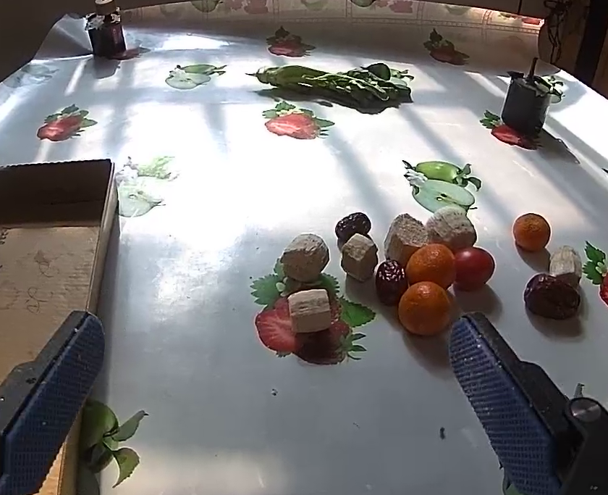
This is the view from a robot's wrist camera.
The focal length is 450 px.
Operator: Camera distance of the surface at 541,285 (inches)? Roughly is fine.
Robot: Roughly 11 in.
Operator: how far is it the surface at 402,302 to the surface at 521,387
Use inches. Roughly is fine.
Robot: Straight line: 7 in.
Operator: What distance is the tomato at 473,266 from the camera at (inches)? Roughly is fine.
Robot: 11 in.
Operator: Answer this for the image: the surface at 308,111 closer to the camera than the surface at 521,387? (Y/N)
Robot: N
